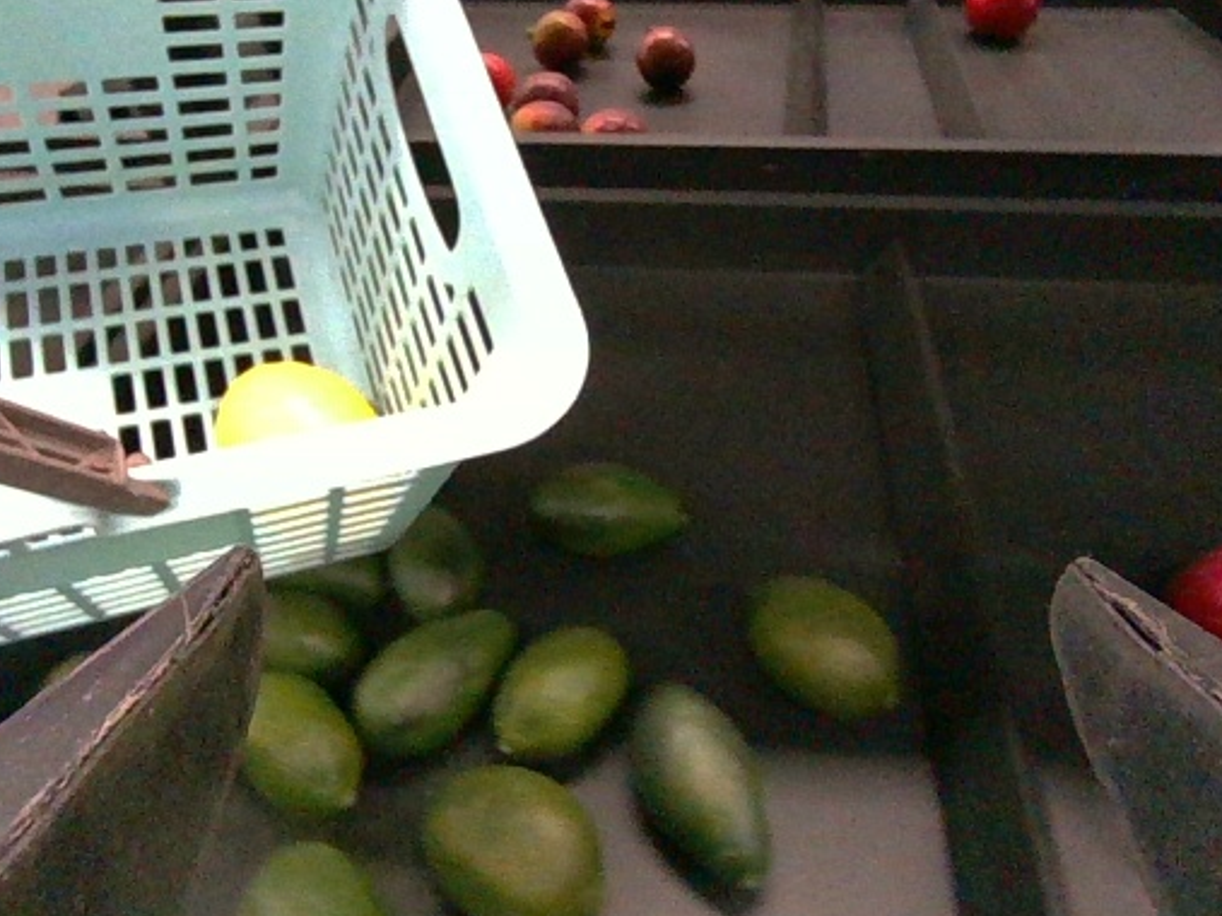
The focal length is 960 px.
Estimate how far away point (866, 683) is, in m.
0.483
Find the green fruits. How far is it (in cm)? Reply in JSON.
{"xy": [567, 690], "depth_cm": 46.3}
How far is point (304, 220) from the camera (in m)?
0.512
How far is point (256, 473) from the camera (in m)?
0.238
